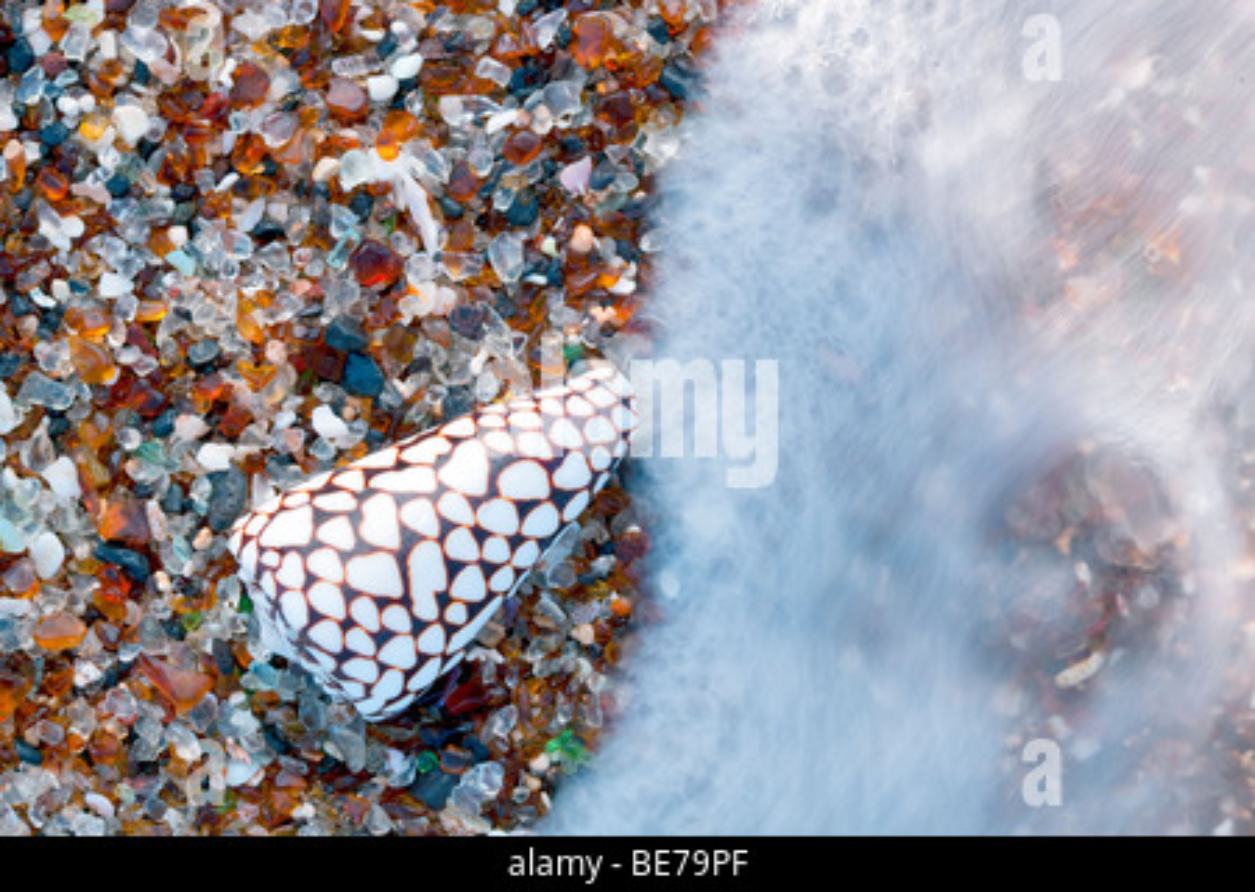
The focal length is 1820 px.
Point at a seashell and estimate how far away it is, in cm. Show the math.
Position in the image: (425, 539)
Endpoints: (266, 645), (631, 394)
Span in the image = sqrt((631 - 266)^2 + (645 - 394)^2) = 443 px
Physical span ≈ 6.5 cm
Distance from the camera = focal length * physical span / span in the image = 1820 * 6.5 / 443 = 26.7 cm
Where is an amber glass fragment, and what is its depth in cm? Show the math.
Position in the image: (177, 681)
Endpoints: (138, 662), (202, 695)
Span in the image = sqrt((202 - 138)^2 + (695 - 662)^2) = 72 px
Physical span ≈ 1.1 cm
Distance from the camera = focal length * physical span / span in the image = 1820 * 1.1 / 72 = 27.8 cm
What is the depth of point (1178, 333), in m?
0.286
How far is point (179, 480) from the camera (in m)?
0.284
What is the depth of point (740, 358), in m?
0.287
